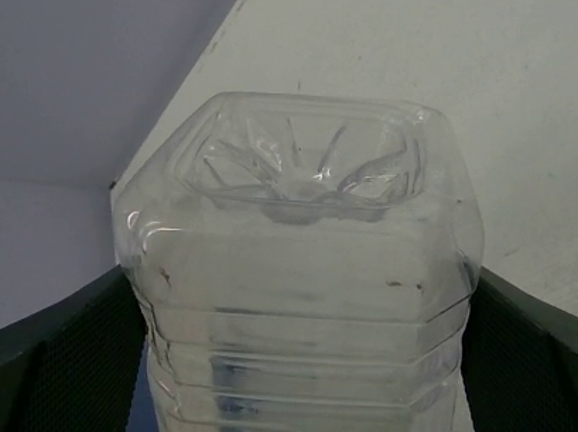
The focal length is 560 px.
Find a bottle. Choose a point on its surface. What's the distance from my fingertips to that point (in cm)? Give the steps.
Where the fingertips would meet: pixel (300, 259), depth ≈ 14.9 cm
Bottle: pixel (298, 233), depth ≈ 11.9 cm
Forward = object depth - fingertip depth = 11.9 - 14.9 = -3.0 cm
Right of the fingertips ≈ 0.0 cm
Down from the fingertips ≈ -0.9 cm
Straight-line distance = √(forward² + right² + down²) = √((-3.0)² + 0.0² + (-0.9)²) = 3.1 cm
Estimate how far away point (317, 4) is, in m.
0.530
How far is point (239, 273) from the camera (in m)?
0.119
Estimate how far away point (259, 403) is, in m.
0.132
